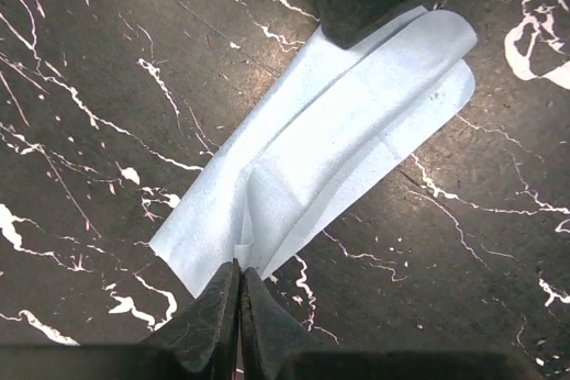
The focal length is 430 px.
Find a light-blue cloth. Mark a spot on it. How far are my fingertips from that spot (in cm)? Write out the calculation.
Where the fingertips would meet: at (236, 275), depth ≈ 14.9 cm
Light-blue cloth: at (345, 113), depth ≈ 16.7 cm
Ahead = object depth − fingertip depth = 16.7 − 14.9 = 1.8 cm
Right of the fingertips ≈ 4.2 cm
Down from the fingertips ≈ -6.0 cm
Total distance = √(ahead² + right² + down²) = √(1.8² + 4.2² + (-6.0)²) = 7.5 cm
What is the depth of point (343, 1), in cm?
13.6
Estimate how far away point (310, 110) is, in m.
0.169
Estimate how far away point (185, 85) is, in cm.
17.8
